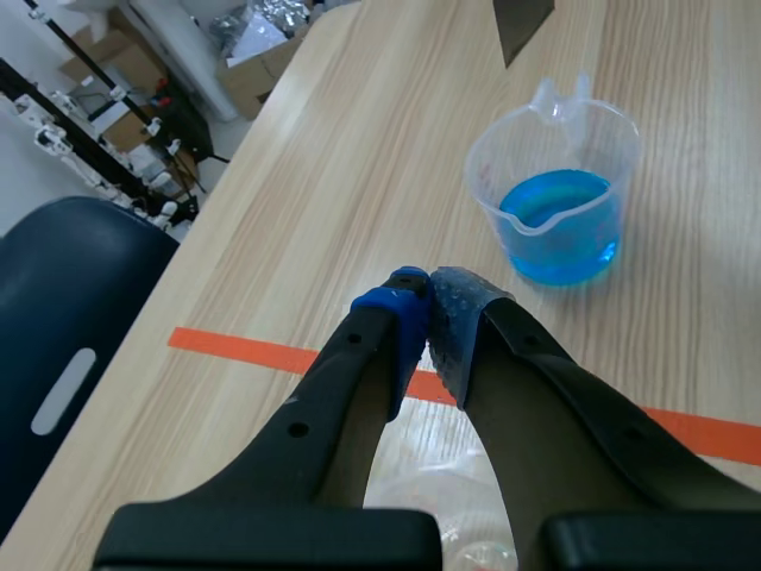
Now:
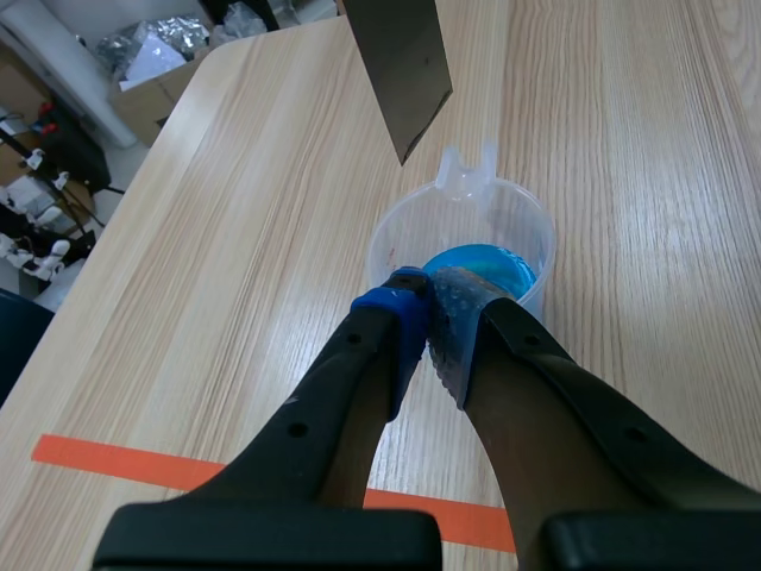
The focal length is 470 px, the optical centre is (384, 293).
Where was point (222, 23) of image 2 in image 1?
[322, 1]
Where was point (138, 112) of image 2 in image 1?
[241, 87]
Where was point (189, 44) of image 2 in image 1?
[291, 23]
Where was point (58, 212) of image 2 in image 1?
[168, 177]
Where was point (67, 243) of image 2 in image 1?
[174, 205]
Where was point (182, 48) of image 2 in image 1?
[284, 26]
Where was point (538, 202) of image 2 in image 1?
[627, 117]
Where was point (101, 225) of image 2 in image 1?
[204, 192]
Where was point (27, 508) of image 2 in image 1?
[166, 379]
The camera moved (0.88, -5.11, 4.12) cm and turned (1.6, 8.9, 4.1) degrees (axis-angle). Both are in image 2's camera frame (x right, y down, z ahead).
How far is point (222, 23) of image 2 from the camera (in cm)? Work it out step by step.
Same point in image 1: (322, 1)
Lens distortion: small
With the camera's turn undone = (322, 1) rotated by (-1.6, -8.9, -4.1) degrees = (226, 17)
Parallax in y = 17 - 23 = -6 px, too small to triangulate
Depth: about 199.7 cm
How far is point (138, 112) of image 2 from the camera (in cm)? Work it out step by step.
Same point in image 1: (241, 87)
Lens distortion: small
With the camera's turn undone = (241, 87) rotated by (-1.6, -8.9, -4.1) degrees = (144, 104)
Parallax in y = 104 - 112 = -8 px, too small to triangulate
Depth: about 196.9 cm
